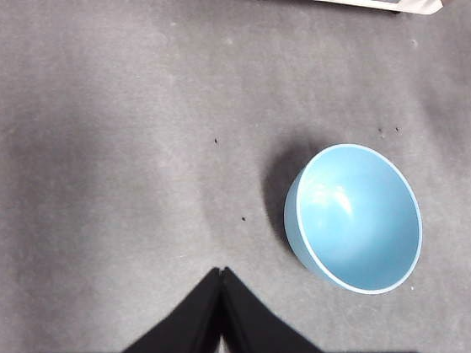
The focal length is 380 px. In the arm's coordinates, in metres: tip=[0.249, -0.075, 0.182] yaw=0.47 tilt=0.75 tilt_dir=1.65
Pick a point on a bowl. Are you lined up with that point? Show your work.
Bowl: at (353, 221)
Spot straight below the gripper: (142, 315)
Gap right in the image ≈ 0.187 m
Gap up in the image ≈ 0.086 m
Image right, in the arm's axes = (cos(yaw), sin(yaw)) = (cos(0.47), sin(0.47)) = (0.892, 0.453)
Image up, in the arm's axes = (-sin(yaw), cos(yaw)) = (-0.453, 0.892)
Move = gap right · image right + gap up · image up = 0.187 · (0.892, 0.453) + 0.086 · (-0.453, 0.892) = (0.128, 0.161) m
New position = tip + move = (0.249, -0.075) + (0.128, 0.161) = (0.377, 0.086) m
Distance to move = √(0.128² + 0.161²) = 0.206 m
Lined up (within 0.02 m)? 0.206 ≥ 0.02, so no
